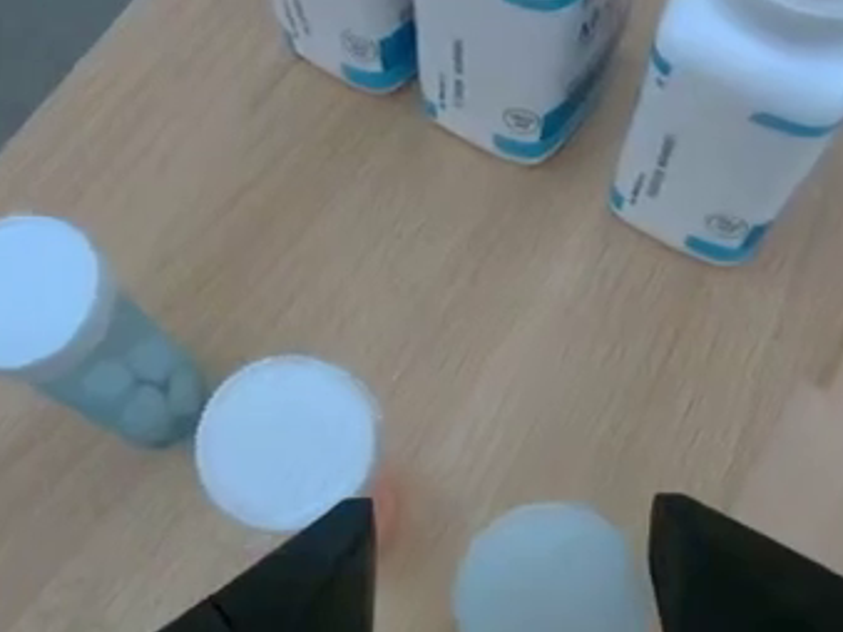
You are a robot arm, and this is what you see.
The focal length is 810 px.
<question>up or down in the picture so the gripper points at the white cap at 289,426
(1) down (2) up</question>
<answer>2</answer>
<question>Along the viewing direction, how far away is the small white-capped bottle at 792,8?
(1) 12.1 centimeters (2) 5.9 centimeters</question>
<answer>1</answer>
<question>please estimate depth for the white cap at 289,426
(1) 5.0 centimeters (2) 7.5 centimeters (3) 11.3 centimeters (4) 3.3 centimeters</question>
<answer>3</answer>
<question>Would the gripper have to move left or right to meet the white cap at 289,426?
(1) left (2) right</question>
<answer>1</answer>
<question>Is the small white-capped bottle at 792,8 on the gripper's line, within 3.4 centimeters?
(1) No (2) Yes</question>
<answer>1</answer>
